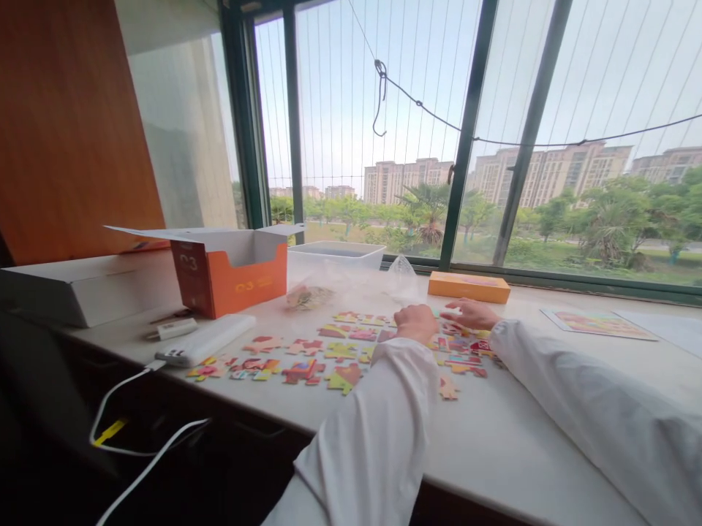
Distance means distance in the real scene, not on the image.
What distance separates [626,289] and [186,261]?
4.266 ft

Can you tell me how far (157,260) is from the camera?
2.328 feet

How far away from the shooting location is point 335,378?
352mm

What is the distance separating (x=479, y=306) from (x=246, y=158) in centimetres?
120.3

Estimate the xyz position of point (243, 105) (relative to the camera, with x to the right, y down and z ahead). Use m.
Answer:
(-0.425, -0.840, 0.972)

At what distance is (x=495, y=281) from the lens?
67.6cm

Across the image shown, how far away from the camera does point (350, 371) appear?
368mm

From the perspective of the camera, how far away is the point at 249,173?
1.110 metres

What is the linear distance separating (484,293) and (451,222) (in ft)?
1.146

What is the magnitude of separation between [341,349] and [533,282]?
2.596 ft

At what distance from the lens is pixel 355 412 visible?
0.232 m

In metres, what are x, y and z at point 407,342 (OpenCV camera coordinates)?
(0.082, 0.152, 0.329)

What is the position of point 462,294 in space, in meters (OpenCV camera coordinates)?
(0.327, 0.123, 0.643)

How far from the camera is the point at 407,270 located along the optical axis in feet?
2.470

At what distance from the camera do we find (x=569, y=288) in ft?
2.476

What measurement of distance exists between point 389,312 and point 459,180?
615mm

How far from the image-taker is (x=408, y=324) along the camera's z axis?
0.388 meters
